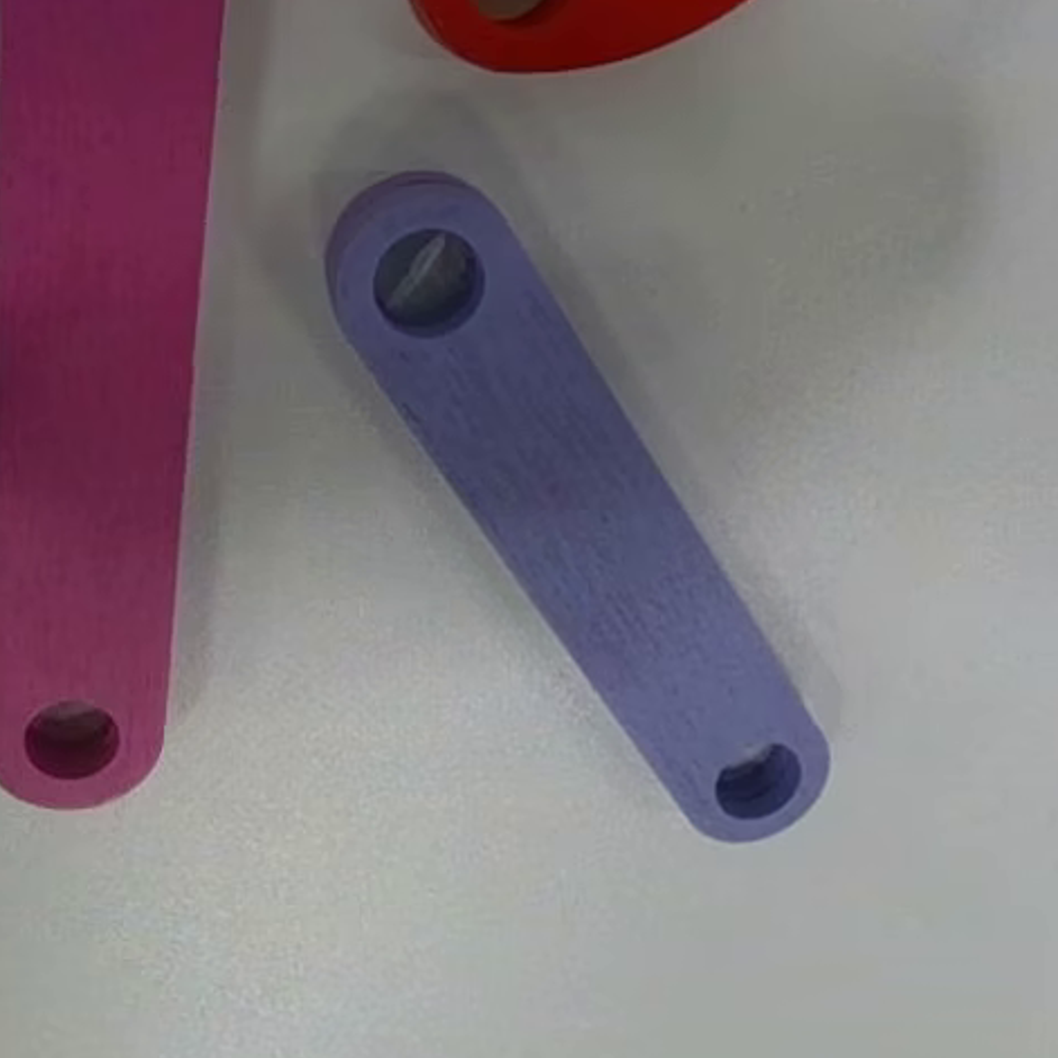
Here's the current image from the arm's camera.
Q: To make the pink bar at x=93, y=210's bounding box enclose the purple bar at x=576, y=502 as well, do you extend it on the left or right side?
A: right
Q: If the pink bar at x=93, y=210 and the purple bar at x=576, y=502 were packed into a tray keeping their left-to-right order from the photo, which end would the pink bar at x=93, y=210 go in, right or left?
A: left
